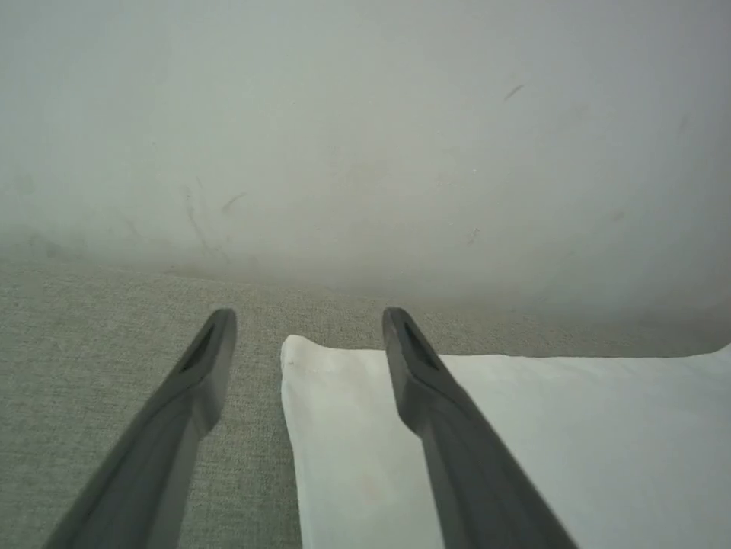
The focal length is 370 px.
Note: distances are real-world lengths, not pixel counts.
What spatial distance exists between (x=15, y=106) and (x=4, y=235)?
0.15 metres

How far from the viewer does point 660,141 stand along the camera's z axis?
29.2 centimetres

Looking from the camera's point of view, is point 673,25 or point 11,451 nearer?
point 11,451

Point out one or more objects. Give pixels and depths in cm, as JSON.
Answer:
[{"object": "wall", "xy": [326, 114], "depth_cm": 26.8}]

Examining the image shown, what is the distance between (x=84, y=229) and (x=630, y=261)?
0.51 m

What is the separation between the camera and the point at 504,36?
0.24 m

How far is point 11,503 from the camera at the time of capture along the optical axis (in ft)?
0.43

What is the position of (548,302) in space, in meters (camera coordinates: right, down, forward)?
(0.184, 0.028, 0.400)

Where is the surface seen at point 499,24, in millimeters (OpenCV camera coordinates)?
(84, -158, 238)

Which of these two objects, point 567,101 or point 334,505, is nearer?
point 334,505

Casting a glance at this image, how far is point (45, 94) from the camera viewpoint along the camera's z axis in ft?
0.80

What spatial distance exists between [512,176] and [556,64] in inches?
3.23

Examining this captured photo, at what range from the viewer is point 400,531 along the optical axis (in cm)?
15.4

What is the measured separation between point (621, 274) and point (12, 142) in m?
0.55

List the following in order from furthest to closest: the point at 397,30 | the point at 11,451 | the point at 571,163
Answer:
the point at 571,163 → the point at 397,30 → the point at 11,451

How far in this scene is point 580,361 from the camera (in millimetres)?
259

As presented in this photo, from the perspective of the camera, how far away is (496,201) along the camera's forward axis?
321mm

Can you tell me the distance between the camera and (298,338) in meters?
0.23
